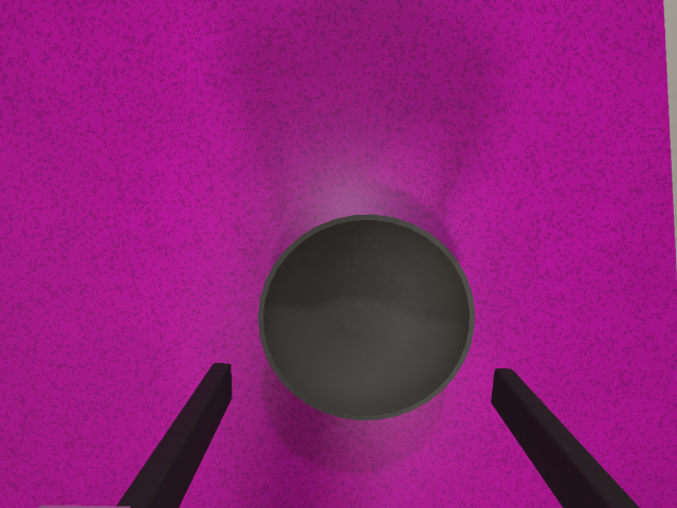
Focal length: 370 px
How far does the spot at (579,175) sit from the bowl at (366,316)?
15.7 centimetres
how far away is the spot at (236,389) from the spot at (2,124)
22.0 centimetres
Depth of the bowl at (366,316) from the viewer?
23.7 centimetres
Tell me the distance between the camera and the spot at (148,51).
21.4 centimetres
